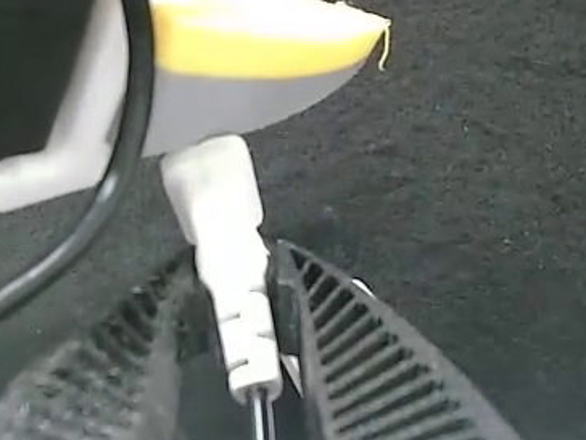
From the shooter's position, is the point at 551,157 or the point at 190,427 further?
the point at 551,157

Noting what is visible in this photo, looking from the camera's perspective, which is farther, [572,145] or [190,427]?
[572,145]

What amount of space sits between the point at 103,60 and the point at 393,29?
18.3 centimetres

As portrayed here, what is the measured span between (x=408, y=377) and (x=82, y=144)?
0.186 feet

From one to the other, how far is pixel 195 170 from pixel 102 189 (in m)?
0.02

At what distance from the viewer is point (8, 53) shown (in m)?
0.09

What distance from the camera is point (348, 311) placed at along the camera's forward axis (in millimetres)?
112

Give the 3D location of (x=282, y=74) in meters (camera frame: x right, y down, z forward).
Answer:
(-0.002, -0.024, 0.119)

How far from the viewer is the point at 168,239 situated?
0.738 ft

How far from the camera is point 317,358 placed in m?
0.10

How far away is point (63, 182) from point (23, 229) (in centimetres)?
12.4

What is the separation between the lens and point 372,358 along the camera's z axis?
0.332 feet

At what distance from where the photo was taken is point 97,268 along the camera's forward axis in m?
0.22

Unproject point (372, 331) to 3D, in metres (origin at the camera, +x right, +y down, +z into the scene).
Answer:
(0.012, 0.016, 0.109)

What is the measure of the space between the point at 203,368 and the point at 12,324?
0.185 ft

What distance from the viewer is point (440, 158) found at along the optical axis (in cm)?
24.0

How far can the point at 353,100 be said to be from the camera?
0.25 m

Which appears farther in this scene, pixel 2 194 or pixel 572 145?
pixel 572 145

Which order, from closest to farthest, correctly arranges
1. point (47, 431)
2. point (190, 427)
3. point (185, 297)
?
1. point (47, 431)
2. point (185, 297)
3. point (190, 427)

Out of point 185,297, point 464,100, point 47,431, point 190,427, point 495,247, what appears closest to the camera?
point 47,431

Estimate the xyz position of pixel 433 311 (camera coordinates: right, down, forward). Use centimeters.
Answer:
(4.1, 2.7, 21.7)

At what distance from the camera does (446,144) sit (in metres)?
0.24

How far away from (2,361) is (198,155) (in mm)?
115
